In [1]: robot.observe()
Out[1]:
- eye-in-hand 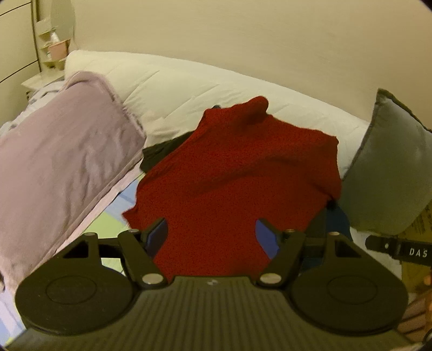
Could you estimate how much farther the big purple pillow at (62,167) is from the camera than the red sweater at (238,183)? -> That's about 7.3 cm.
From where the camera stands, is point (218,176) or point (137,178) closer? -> Closer: point (218,176)
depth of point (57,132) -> Looks like 46.0 cm.
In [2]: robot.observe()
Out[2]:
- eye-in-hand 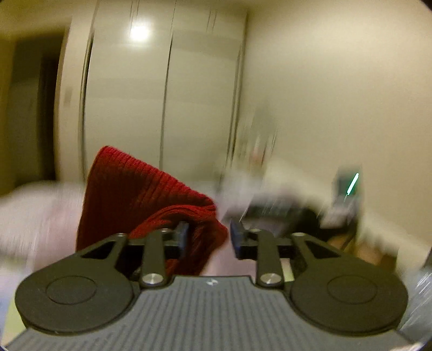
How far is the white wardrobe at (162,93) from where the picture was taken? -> About 197.8 cm.
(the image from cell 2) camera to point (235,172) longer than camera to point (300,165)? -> yes
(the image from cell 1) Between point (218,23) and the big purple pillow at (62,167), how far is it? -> Roughly 62.9 cm.
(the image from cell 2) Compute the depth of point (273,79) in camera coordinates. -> The depth is 179.8 cm.
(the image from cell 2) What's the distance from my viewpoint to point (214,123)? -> 227.2 cm, roughly.
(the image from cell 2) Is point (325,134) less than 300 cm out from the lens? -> yes
